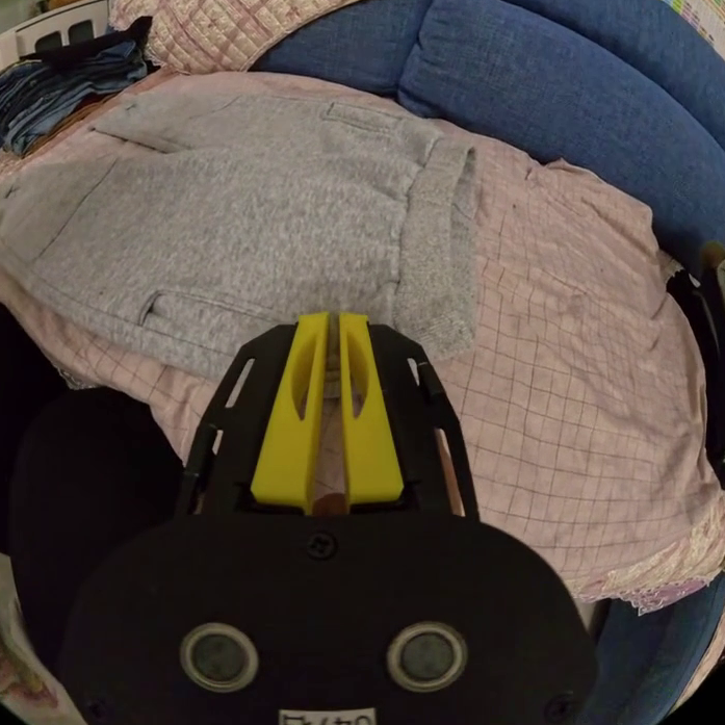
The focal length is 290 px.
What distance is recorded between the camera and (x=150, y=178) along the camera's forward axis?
0.305 m

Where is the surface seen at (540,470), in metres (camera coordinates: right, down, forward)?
(0.189, 0.119, 0.271)

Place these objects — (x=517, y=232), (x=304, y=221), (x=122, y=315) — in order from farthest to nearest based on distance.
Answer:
1. (x=517, y=232)
2. (x=304, y=221)
3. (x=122, y=315)

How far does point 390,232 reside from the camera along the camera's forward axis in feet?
1.081

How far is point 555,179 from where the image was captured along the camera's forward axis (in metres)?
0.563

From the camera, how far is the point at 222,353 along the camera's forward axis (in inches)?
9.50

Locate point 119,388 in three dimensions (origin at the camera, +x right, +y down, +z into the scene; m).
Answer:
(-0.243, 0.034, 0.230)

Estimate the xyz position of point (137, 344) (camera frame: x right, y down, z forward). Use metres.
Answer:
(-0.212, -0.011, 0.225)

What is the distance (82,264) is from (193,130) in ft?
1.206

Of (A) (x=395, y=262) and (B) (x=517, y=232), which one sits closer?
(A) (x=395, y=262)

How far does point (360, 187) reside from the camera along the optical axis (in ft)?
1.094

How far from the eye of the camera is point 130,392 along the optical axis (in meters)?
0.231

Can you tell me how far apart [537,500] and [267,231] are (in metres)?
0.416

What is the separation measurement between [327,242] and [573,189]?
2.332ft

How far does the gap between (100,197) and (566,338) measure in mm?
728

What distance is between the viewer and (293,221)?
30.9cm

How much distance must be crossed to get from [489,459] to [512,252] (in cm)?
31.8

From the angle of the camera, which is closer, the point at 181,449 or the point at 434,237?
the point at 181,449

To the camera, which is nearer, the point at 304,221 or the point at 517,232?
the point at 304,221

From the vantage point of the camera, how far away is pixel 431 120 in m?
0.634

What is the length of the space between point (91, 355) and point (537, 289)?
0.572 metres

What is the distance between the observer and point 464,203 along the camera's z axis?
39.6 centimetres

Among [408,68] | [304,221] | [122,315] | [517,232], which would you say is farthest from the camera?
[408,68]
